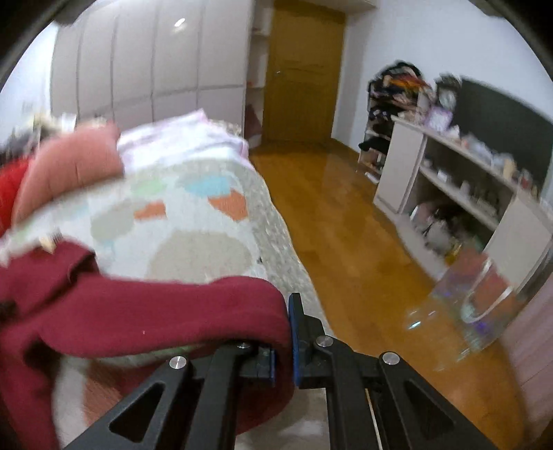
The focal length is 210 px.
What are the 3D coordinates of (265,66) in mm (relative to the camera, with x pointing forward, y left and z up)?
(1842, 141, 2071)

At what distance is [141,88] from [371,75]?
2.34 m

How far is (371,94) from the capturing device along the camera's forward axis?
4.637 feet

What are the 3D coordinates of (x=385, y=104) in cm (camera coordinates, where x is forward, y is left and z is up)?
(136.2, -92.5, 120.5)

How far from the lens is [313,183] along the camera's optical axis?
1.73m

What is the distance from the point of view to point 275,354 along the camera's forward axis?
7.8 cm

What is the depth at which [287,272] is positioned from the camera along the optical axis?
0.28m

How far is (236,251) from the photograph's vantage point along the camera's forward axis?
0.26 metres

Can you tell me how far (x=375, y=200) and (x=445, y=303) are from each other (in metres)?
0.91

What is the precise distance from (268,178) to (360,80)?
1.75 meters

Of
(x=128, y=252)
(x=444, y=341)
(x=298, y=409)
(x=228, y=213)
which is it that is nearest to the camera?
(x=298, y=409)

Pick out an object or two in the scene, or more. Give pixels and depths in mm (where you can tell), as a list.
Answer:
- clear container (477, 305)
- wooden floor (346, 242): 1174 mm
- quilt (194, 242): 259 mm

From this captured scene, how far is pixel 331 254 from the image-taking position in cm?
109.8

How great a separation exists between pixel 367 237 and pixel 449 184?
0.60m

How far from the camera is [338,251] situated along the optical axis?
112.2 cm

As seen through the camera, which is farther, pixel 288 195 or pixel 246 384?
pixel 288 195

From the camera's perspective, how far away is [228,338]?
0.08 m

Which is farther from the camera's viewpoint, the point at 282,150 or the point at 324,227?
the point at 282,150
